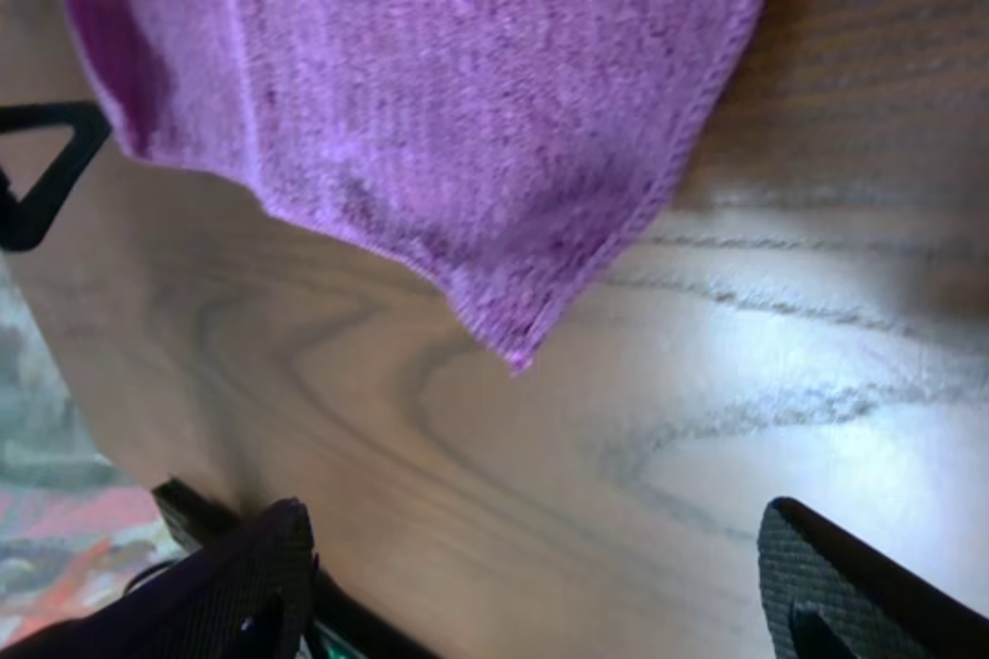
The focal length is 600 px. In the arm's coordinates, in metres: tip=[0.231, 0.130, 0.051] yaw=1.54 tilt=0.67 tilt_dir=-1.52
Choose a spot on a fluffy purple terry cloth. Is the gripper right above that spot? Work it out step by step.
Fluffy purple terry cloth: at (462, 130)
Spot straight below the gripper: (696, 378)
Offset right in the image ≈ -0.070 m
Offset up in the image ≈ 0.050 m
Image right, in the arm's axes = (cos(yaw), sin(yaw)) = (cos(1.54), sin(1.54)) = (0.031, 1.000)
Image up, in the arm's axes = (-sin(yaw), cos(yaw)) = (-1.000, 0.031)
Move = offset right × image right + offset up × image up = -0.070 × (0.031, 1.000) + 0.050 × (-1.000, 0.031) = (-0.052, -0.068) m
Target = tip + move = (0.231, 0.130) + (-0.052, -0.068) = (0.179, 0.062) m
Distance to move = √((-0.052)² + (-0.068)²) = 0.086 m
Lined up (within 0.02 m)? 0.086 ≥ 0.02, so no
